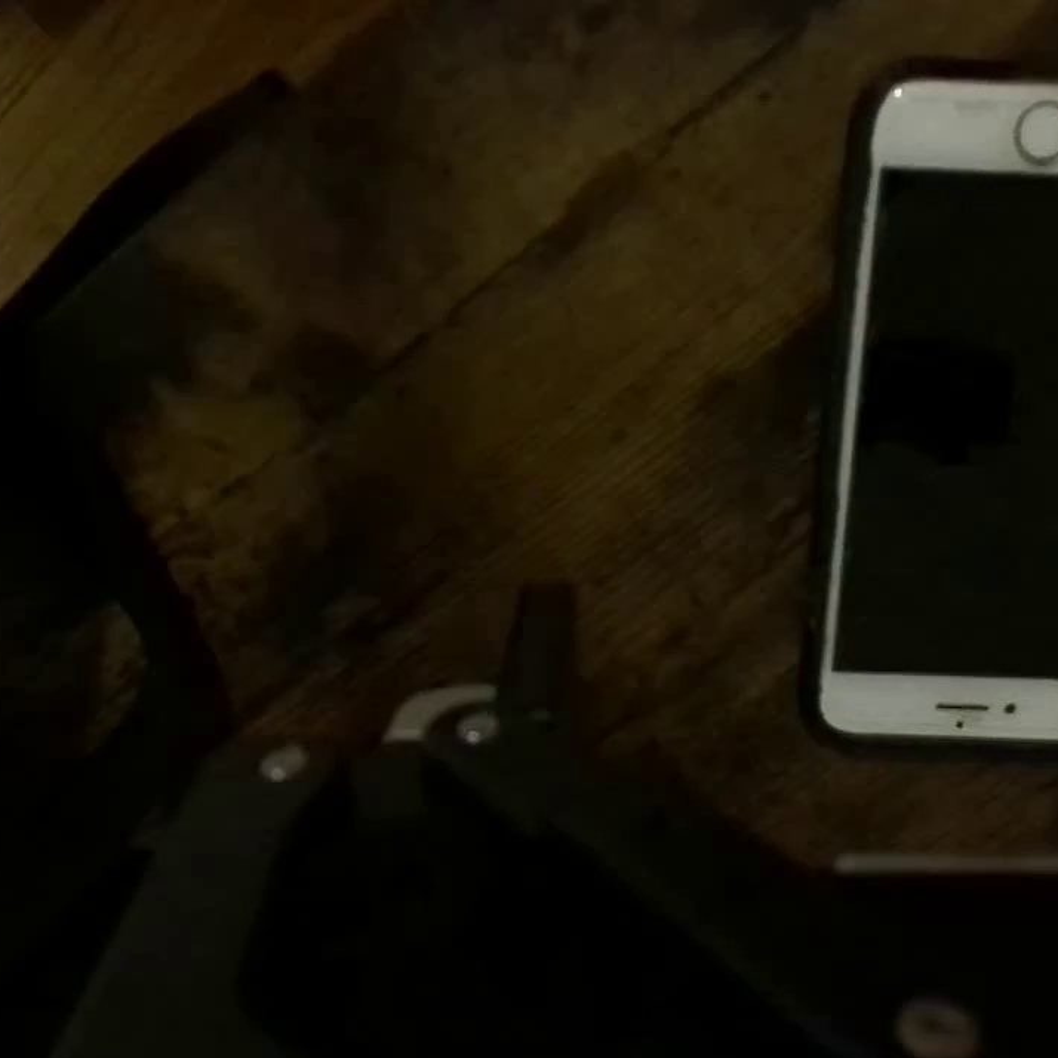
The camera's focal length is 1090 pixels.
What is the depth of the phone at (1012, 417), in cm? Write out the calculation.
True span ≈ 13.6 cm
Edges: (982, 739), (1044, 80)
Span in pixels = √((1044 − 982)² + (739 − 80)²) = 662 px
Depth = focal length × true span ÷ span in pixels = 1090 × 13.6 ÷ 662 = 22.4 cm
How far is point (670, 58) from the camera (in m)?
0.206
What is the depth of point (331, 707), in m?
0.251
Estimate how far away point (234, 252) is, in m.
0.218
